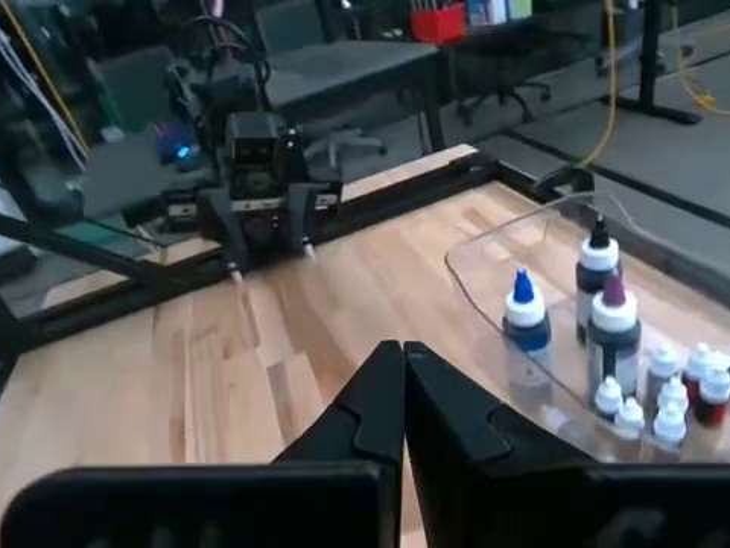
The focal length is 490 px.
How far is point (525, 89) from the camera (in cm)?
388.2
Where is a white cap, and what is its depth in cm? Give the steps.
Pixel: (610, 390)
Edges: (608, 376), (608, 414)
Size in the image = 414 - 376 = 38 px
Actual size ≈ 2.6 cm
Depth = focal length · actual size / size in the image = 490 · 2.6 / 38 = 33.5 cm
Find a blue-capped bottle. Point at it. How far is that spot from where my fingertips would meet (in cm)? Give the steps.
Where the fingertips would meet: pixel (408, 359), depth ≈ 10.9 cm
Blue-capped bottle: pixel (525, 317), depth ≈ 35.1 cm
Ahead = object depth - fingertip depth = 35.1 - 10.9 = 24.2 cm
Right of the fingertips ≈ 10.7 cm
Down from the fingertips ≈ 1.1 cm
Total distance = √(ahead² + right² + down²) = √(24.2² + 10.7² + 1.1²) = 26.5 cm
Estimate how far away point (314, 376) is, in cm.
49.1
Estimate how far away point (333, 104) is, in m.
1.03
